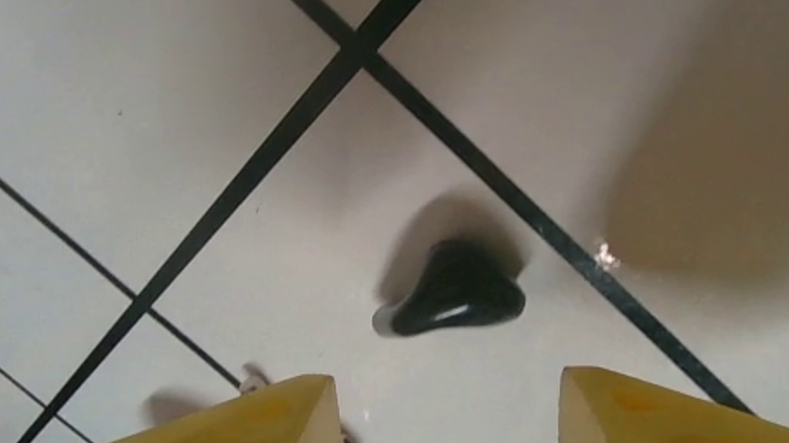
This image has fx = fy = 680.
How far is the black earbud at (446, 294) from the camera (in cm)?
11.2
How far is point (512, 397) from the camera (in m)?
0.13
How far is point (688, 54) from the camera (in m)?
0.08
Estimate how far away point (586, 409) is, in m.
0.08
